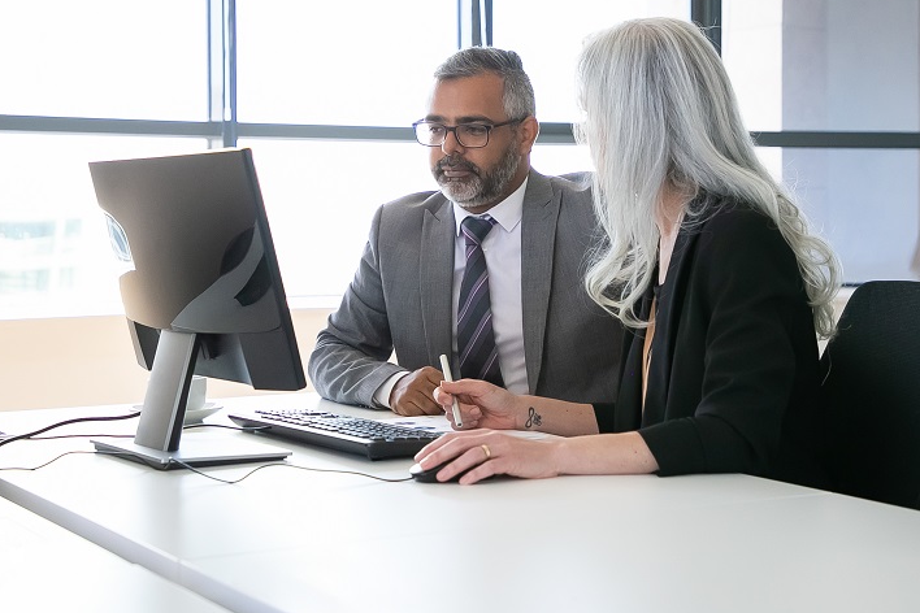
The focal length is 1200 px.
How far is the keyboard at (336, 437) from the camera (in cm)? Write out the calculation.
Edge pixels: (228, 417), (433, 441)
Physical size ≈ 32.4 cm
Size in the image = √((433 - 228)² + (441 - 417)²) = 206 px
Distance = focal length · physical size / size in the image = 1200 · 32.4 / 206 = 188.7 cm
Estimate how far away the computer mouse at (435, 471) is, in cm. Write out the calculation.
Edge pixels: (410, 477), (466, 470)
Physical size ≈ 7.5 cm
Size in the image = √((466 - 410)² + (477 - 470)²) = 56 px
Distance = focal length · physical size / size in the image = 1200 · 7.5 / 56 = 160.7 cm
